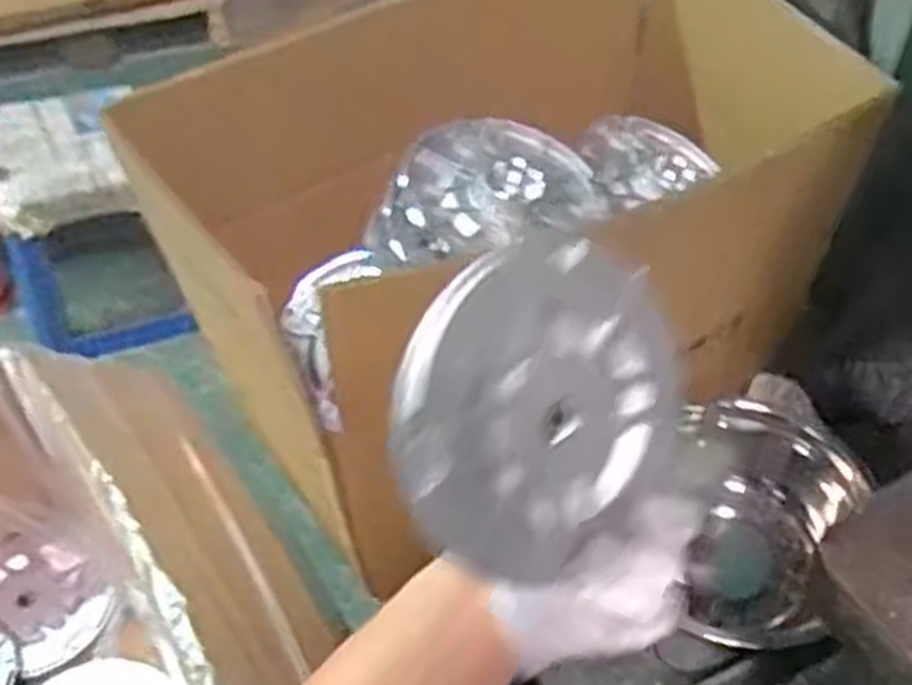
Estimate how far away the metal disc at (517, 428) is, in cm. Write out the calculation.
Opposite edges: (535, 234), (535, 584)
True span ≈ 13.9 cm
Span in the image = 584 − 234 = 350 px
Focal length ≈ 1000 px
Depth = focal length × true span ÷ span in the image = 1000 × 13.9 ÷ 350 = 39.7 cm
